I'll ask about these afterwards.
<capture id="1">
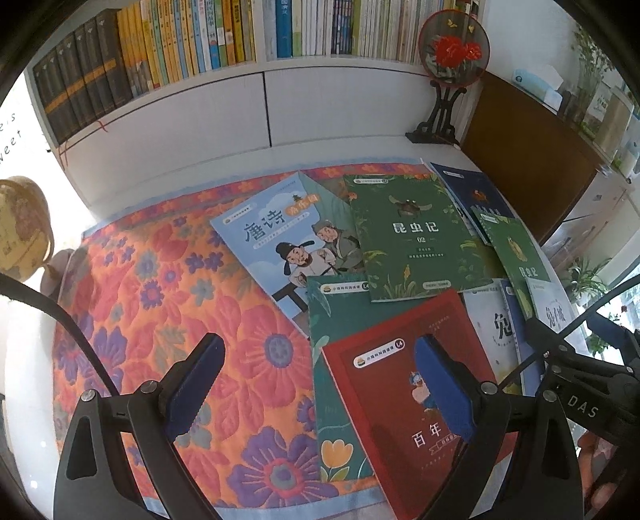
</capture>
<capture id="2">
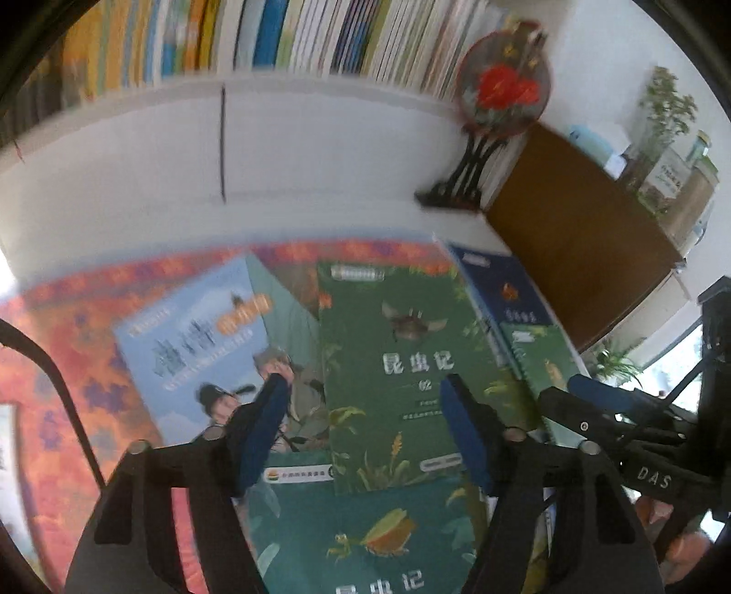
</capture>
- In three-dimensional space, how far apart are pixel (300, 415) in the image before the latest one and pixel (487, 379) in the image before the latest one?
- Straight line: 8.1 inches.
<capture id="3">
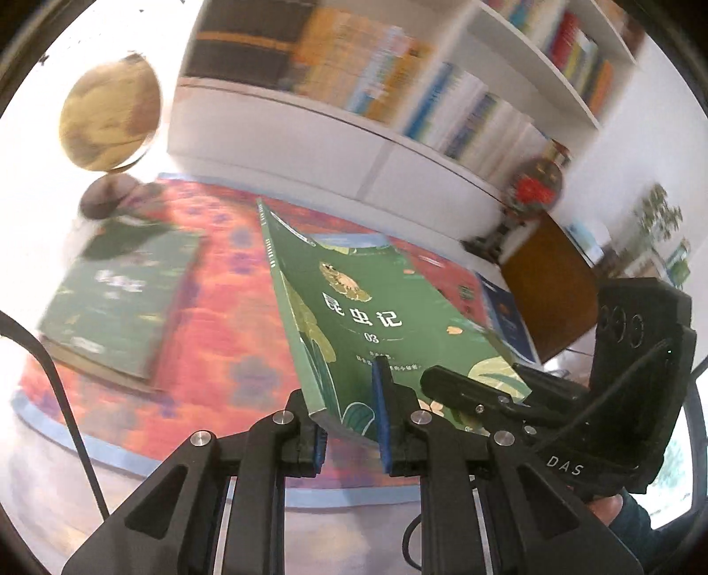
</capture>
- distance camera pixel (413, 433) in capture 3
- I'd estimate 2.9 inches.
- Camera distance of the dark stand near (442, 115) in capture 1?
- I'd say 17.7 inches.
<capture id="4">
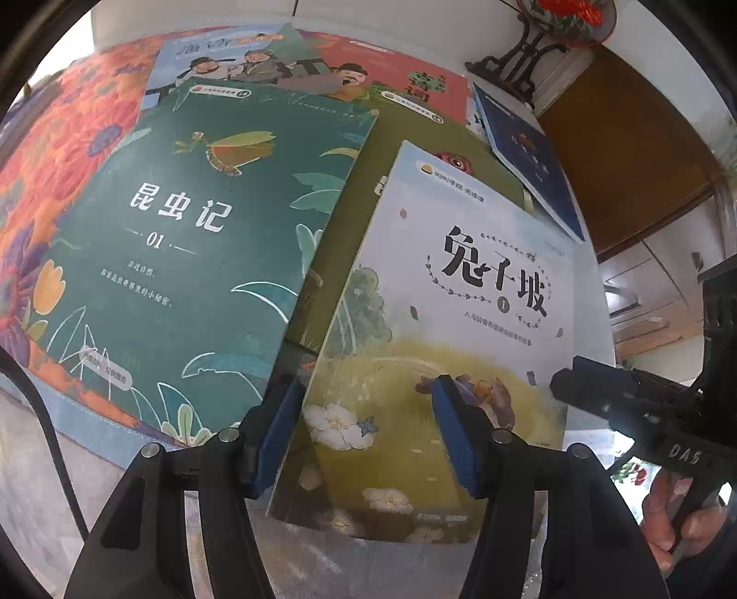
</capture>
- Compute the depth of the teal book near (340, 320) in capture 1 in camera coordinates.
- It's about 9.9 inches away.
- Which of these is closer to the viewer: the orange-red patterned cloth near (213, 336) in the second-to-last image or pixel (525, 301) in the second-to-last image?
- Going with the orange-red patterned cloth near (213, 336) in the second-to-last image.
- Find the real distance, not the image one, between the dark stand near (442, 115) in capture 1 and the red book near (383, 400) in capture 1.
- approx 23.5 inches
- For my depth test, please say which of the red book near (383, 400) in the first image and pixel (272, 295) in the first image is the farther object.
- Pixel (272, 295) in the first image, I'd say.
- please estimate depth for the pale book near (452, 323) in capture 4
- That's 5.7 inches.
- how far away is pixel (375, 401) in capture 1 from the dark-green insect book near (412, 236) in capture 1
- About 8.0 inches.
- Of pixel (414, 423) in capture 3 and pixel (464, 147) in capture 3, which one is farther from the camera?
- Pixel (464, 147) in capture 3 is further.
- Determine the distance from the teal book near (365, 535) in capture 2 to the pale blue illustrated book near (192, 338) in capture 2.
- Somewhere around 8.1 inches.
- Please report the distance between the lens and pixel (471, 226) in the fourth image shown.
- Depth: 6.6 inches.
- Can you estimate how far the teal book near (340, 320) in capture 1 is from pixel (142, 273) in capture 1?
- Roughly 10.7 inches in a straight line.
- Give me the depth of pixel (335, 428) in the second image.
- That's 7.3 inches.
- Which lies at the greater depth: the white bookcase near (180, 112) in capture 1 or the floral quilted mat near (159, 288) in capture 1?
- It's the white bookcase.
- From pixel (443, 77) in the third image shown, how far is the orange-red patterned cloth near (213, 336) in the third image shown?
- About 25.3 inches.
